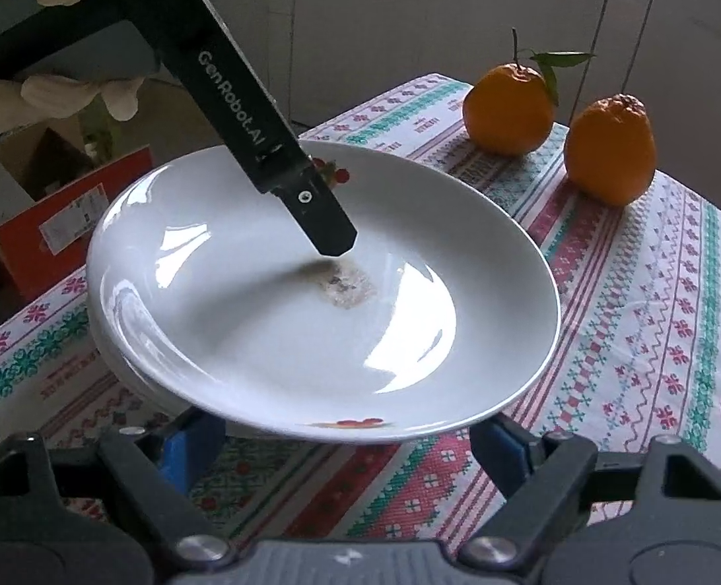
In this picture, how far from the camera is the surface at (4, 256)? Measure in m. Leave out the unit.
0.621
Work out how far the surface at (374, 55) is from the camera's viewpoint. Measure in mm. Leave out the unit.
1108
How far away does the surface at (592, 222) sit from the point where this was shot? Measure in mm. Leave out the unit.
355
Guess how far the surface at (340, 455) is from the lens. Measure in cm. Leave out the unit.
20.4
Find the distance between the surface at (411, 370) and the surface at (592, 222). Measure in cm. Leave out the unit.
26.9
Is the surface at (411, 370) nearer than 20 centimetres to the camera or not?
yes
